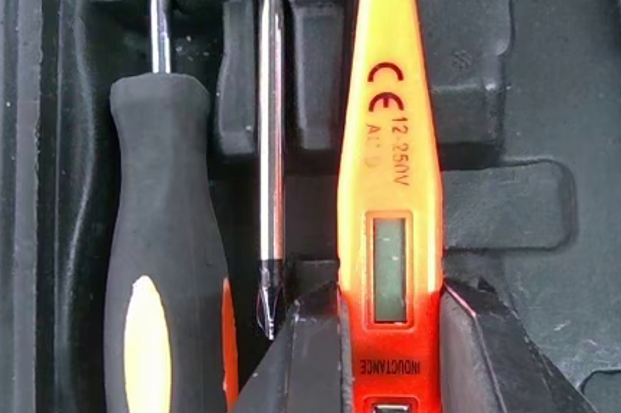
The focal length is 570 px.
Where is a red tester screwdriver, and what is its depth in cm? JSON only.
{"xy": [388, 255], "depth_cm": 9.2}
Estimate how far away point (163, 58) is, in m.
0.110
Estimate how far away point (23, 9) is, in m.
0.103
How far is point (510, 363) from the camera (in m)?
0.070
